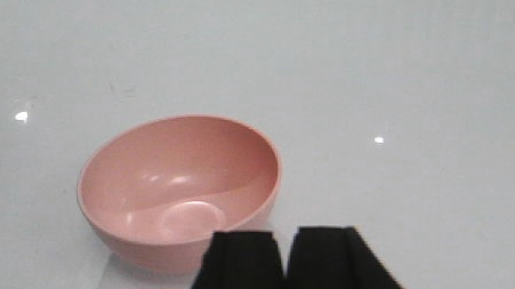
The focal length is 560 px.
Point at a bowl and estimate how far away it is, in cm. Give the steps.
Location: (177, 179)
Opposite edges: (102, 238), (261, 135)
Size in pixels = sqrt((261 - 102)**2 + (238 - 135)**2) = 189 px
Real size ~ 13.0 cm
Depth = focal length * real size / size in pixels = 560 * 13.0 / 189 = 38.5 cm
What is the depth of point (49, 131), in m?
0.52
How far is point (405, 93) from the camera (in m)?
0.56
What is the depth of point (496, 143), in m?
0.49
